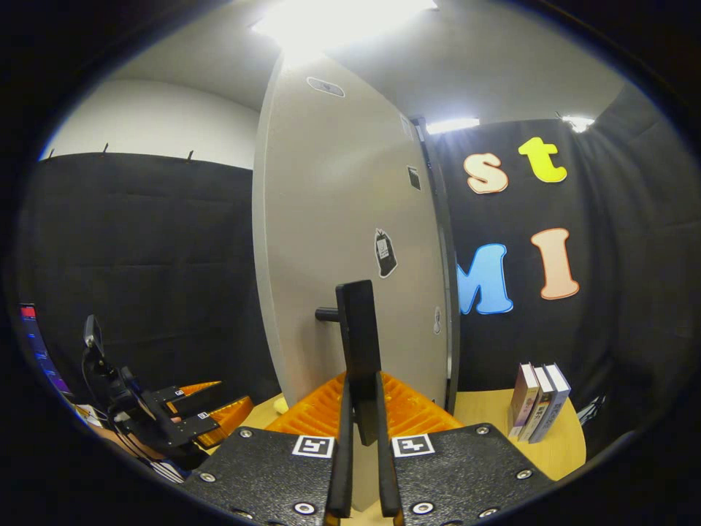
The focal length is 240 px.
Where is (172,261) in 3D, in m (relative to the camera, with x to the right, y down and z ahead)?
(-0.797, -0.011, 0.819)

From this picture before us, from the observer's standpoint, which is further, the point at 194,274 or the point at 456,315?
the point at 194,274

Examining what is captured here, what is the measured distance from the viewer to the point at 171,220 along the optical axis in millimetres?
824

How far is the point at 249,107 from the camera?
1.76m

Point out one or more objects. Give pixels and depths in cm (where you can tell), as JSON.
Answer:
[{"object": "wooden table", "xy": [566, 446]}, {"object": "matte door", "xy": [332, 242], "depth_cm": 17.3}]

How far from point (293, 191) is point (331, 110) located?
0.12 metres

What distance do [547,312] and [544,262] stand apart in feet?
0.76

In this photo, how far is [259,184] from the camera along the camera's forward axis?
0.426ft

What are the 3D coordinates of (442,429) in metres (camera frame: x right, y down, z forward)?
(0.038, 0.081, 0.069)

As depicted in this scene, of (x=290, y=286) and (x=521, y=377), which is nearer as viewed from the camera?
(x=290, y=286)

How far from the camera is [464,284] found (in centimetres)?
88.2

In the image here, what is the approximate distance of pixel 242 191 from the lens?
1.13 m

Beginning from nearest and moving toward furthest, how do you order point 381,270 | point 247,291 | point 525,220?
1. point 381,270
2. point 525,220
3. point 247,291

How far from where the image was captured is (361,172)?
0.21m

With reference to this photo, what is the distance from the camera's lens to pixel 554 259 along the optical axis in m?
0.68

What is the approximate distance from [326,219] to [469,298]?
2.905ft

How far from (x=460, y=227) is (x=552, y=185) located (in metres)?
0.52

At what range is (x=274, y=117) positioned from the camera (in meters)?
0.13
